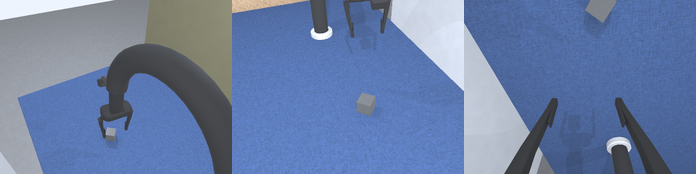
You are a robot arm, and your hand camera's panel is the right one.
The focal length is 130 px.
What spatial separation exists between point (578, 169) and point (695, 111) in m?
0.529

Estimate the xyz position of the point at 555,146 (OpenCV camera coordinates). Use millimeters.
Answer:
(-100, 239, 515)

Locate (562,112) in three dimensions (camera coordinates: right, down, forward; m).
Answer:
(-0.057, 0.083, 0.413)

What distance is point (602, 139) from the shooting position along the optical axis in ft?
1.565

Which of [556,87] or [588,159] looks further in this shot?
[588,159]

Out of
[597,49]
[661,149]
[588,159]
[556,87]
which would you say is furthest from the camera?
[588,159]

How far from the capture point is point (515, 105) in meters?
0.408

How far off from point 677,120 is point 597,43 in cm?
36.9

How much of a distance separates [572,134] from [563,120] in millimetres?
74

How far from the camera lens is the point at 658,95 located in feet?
1.178

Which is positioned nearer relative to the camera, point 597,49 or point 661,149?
point 597,49

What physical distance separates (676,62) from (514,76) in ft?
1.377

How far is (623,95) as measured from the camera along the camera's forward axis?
0.365m

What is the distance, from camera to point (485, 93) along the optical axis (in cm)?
55.9

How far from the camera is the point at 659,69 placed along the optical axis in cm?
31.7

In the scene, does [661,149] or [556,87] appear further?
[661,149]

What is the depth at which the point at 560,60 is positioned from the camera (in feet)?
1.041

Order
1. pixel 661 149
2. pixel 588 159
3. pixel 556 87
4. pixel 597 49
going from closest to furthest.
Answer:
pixel 597 49, pixel 556 87, pixel 661 149, pixel 588 159

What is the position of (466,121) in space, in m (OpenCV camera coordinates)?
(-0.412, 0.125, 0.469)

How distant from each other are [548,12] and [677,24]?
270 mm

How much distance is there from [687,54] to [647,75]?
3.76 inches

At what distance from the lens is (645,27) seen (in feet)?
0.879

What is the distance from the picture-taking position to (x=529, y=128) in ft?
1.526
